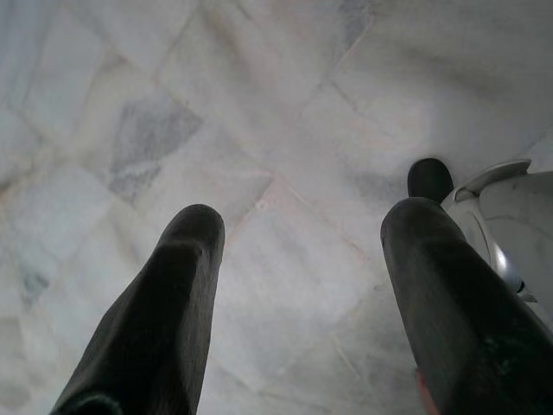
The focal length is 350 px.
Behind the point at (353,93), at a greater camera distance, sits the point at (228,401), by 144 millimetres.
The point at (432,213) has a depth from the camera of 90 millimetres.
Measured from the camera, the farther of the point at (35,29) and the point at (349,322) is the point at (35,29).
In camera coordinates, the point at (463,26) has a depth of 544 millimetres.
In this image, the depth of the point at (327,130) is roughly 608 millimetres.
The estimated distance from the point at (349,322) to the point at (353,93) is 407 millimetres.
